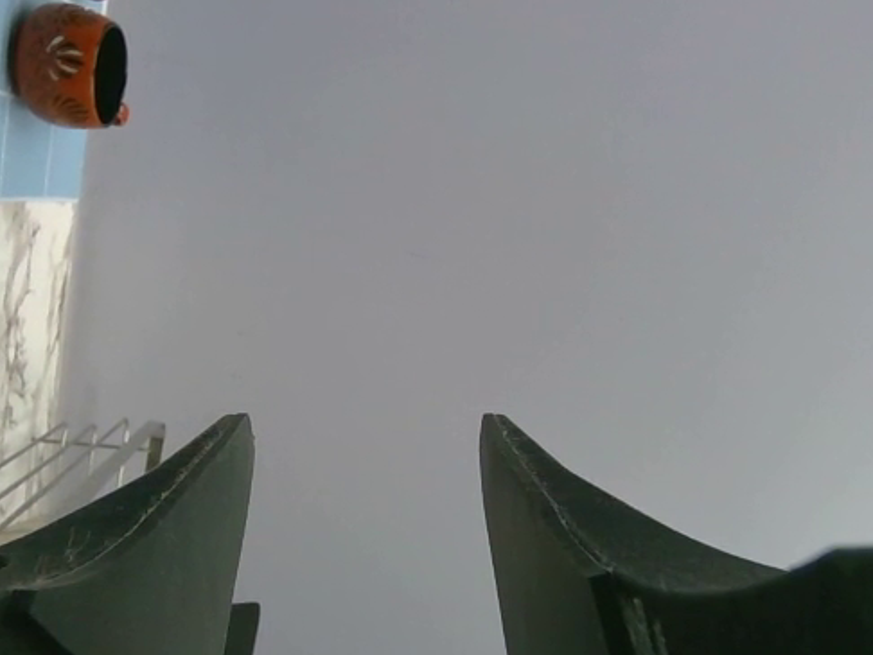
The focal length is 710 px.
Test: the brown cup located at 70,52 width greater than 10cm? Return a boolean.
False
